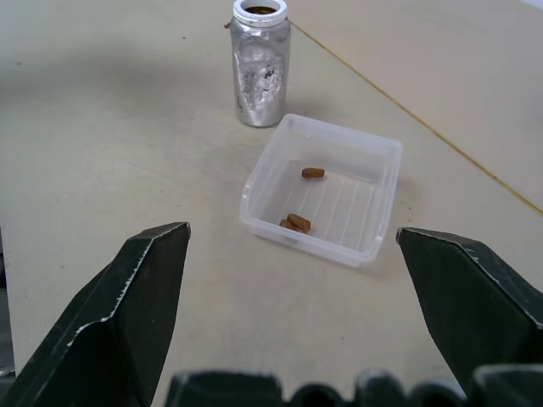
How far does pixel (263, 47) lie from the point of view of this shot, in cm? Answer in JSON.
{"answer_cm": 27.7}
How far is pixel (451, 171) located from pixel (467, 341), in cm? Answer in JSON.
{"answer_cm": 26.3}
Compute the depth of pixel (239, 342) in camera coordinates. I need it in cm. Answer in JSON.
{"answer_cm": 20.5}
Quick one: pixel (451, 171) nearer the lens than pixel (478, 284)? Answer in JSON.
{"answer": false}
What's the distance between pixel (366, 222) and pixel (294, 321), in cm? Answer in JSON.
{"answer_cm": 9.7}
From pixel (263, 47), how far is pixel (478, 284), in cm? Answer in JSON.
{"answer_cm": 25.9}
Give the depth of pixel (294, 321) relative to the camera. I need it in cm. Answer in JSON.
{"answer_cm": 21.5}
